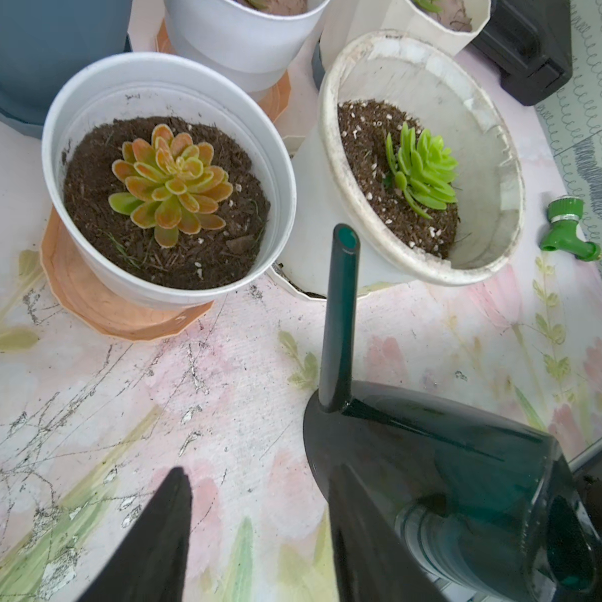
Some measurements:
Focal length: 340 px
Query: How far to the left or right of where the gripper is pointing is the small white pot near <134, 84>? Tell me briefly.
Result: Looks like 70 millimetres left.
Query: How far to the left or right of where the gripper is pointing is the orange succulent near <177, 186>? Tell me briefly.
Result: Looks like 42 millimetres left.
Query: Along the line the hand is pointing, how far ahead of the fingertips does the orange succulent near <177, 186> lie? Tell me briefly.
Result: Roughly 116 millimetres.
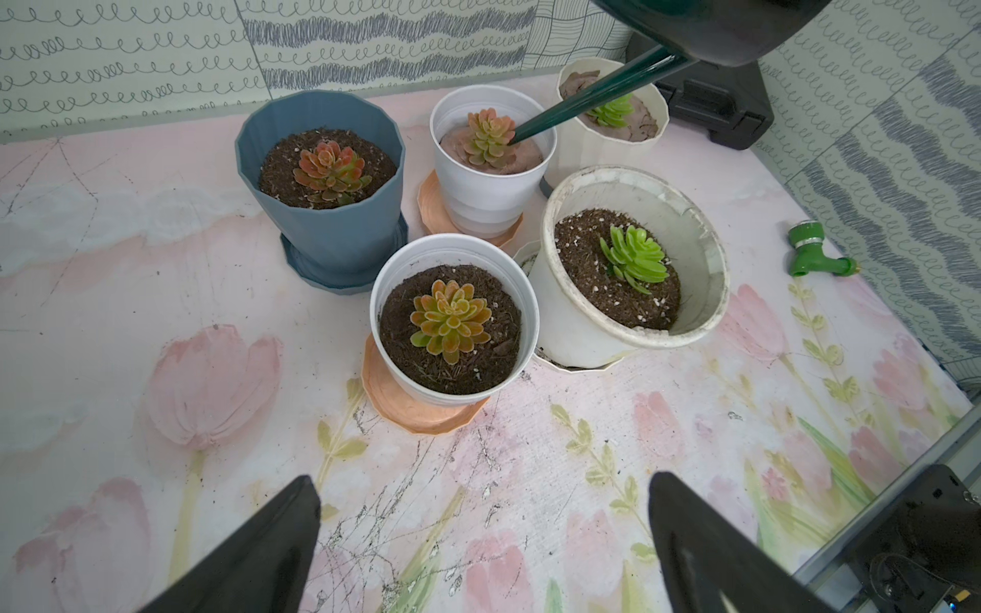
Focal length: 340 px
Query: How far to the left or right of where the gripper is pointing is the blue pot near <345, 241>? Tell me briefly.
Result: Looks like 124 millimetres left.
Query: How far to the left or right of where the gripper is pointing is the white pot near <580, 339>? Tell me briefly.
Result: Looks like 86 millimetres right.
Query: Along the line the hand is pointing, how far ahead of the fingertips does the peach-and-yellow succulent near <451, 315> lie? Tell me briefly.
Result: Roughly 166 millimetres.
